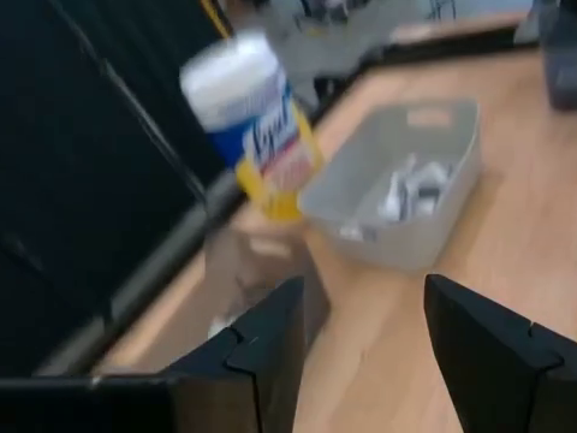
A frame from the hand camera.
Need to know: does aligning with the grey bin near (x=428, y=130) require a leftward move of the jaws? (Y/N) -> N.
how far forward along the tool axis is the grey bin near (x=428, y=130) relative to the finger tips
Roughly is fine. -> About 0.38 m.
